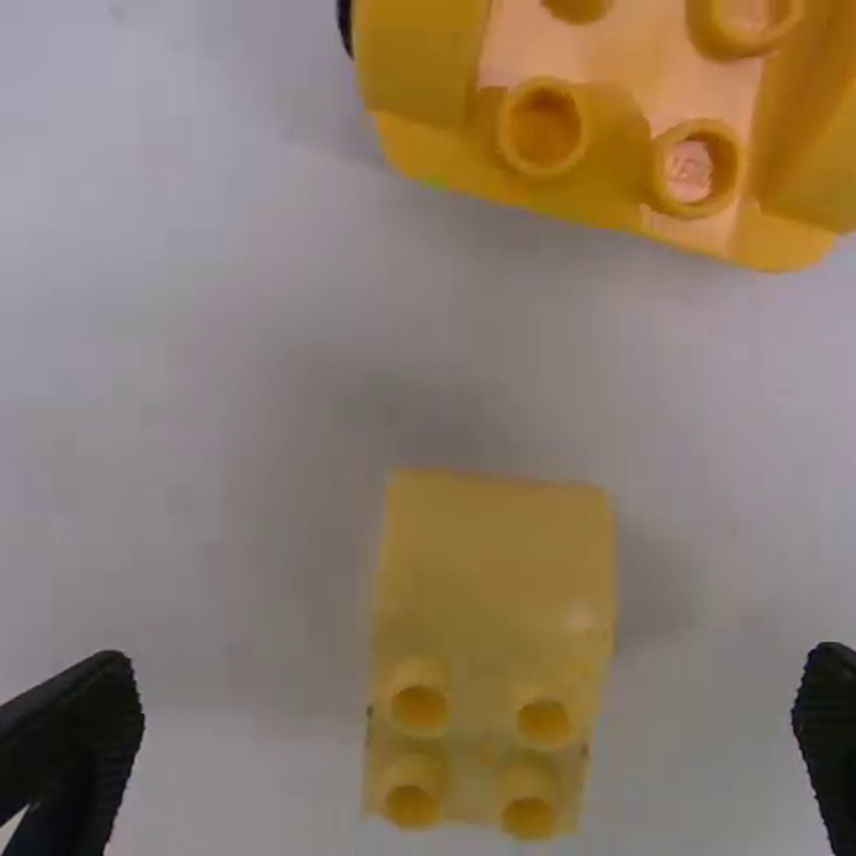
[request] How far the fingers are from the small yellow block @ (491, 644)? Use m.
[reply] 0.013 meters
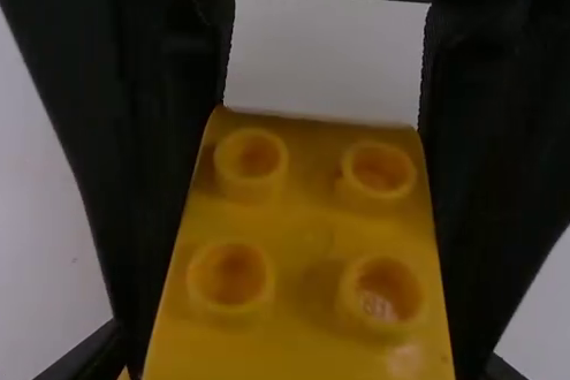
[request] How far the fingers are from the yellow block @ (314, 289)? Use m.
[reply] 0.046 meters
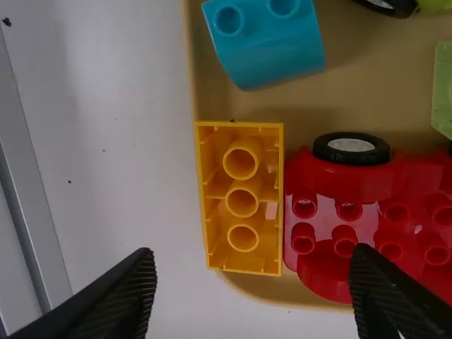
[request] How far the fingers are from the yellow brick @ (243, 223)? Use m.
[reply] 0.029 meters
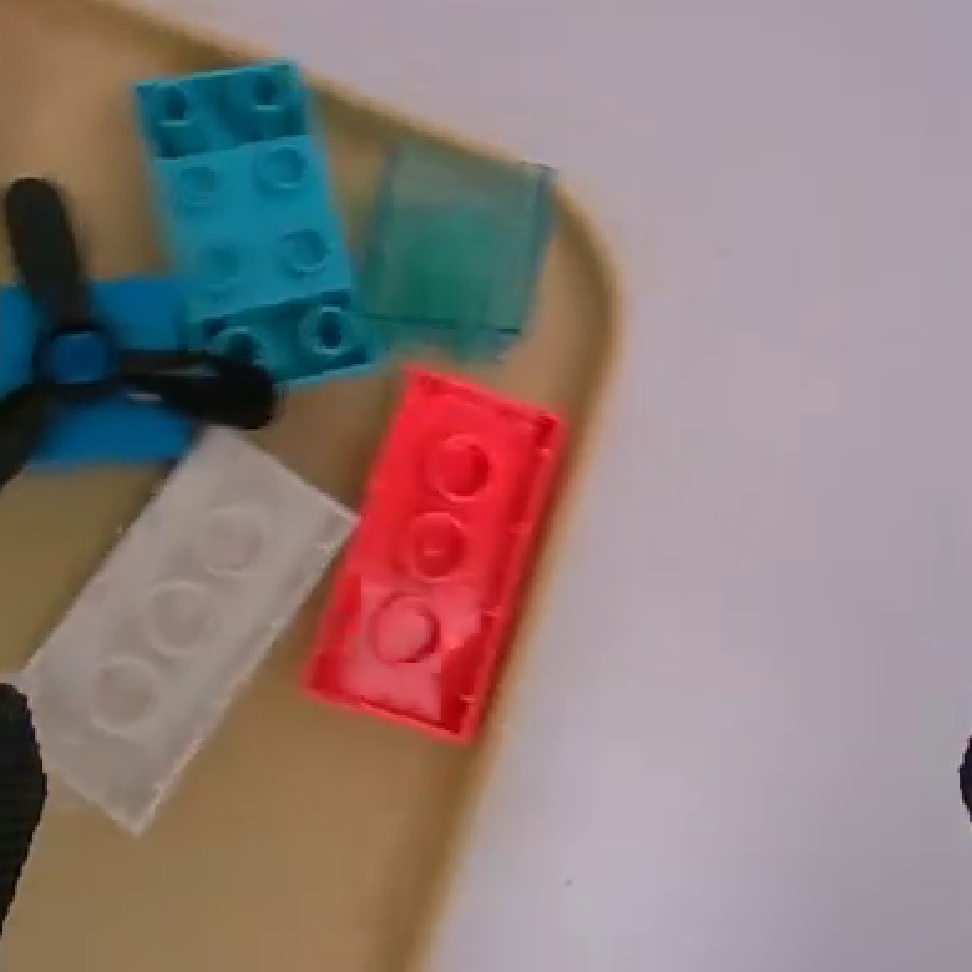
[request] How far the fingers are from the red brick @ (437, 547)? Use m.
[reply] 0.092 meters
